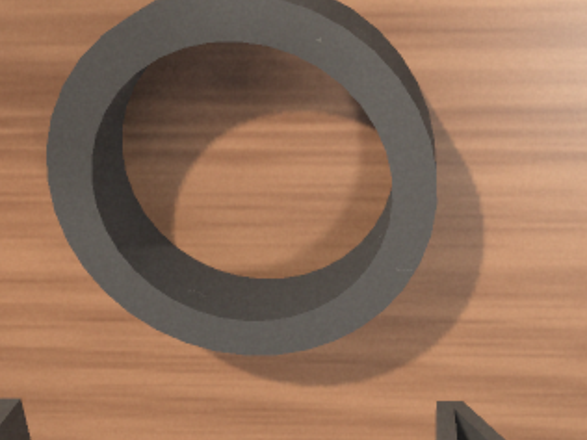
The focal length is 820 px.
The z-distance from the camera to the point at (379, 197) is 0.23 metres.
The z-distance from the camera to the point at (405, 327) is 0.25 metres.
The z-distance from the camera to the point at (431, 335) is 0.25 metres.
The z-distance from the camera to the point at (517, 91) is 0.21 metres.
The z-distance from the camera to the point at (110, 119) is 0.22 metres.
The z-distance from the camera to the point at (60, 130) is 0.21 metres.
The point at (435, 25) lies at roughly 0.21 metres from the camera.
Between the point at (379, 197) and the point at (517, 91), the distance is 0.05 metres.
